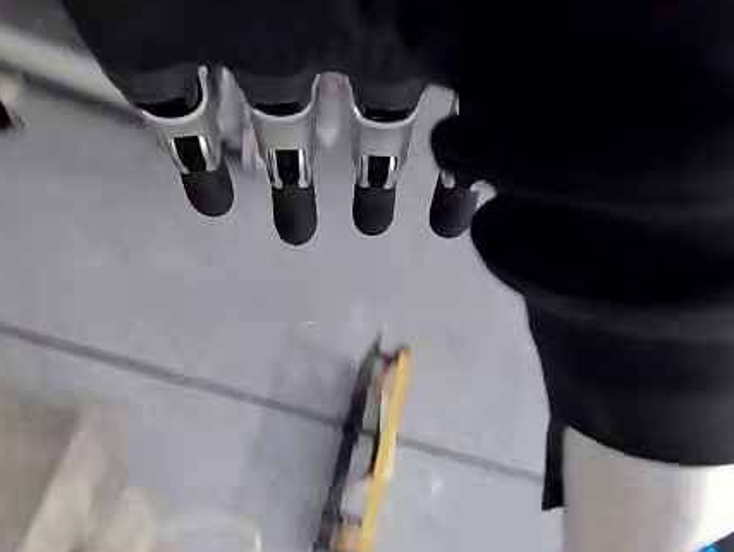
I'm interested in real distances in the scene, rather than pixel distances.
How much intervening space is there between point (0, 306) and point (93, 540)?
53.8cm

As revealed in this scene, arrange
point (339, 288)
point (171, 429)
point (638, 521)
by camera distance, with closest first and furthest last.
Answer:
1. point (638, 521)
2. point (171, 429)
3. point (339, 288)

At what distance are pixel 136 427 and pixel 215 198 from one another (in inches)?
23.00

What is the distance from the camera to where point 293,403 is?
75.2cm

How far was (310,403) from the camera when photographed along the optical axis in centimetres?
75.9

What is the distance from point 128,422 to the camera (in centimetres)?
67.6

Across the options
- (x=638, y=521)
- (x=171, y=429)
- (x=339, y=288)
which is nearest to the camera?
(x=638, y=521)

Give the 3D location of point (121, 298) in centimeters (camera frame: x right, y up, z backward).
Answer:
(-36.1, -3.4, -75.3)

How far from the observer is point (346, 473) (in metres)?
0.716

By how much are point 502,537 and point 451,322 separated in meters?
0.346

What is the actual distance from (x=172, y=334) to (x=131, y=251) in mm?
151

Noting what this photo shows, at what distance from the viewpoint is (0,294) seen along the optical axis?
704mm

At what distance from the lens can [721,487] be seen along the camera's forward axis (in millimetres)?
176

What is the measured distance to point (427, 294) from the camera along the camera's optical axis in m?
0.910

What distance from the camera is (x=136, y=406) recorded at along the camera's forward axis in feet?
2.260

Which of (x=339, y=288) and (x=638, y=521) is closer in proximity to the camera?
(x=638, y=521)

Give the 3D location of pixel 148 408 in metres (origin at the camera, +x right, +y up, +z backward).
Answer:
(-0.299, -0.182, -0.692)

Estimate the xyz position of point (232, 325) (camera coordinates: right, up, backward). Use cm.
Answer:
(-20.6, -7.8, -78.5)

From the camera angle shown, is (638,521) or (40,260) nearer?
(638,521)

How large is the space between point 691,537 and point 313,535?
0.579 metres

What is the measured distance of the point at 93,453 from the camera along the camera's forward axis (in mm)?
268

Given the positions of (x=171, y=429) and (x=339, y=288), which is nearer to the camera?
(x=171, y=429)

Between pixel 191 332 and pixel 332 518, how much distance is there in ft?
1.099
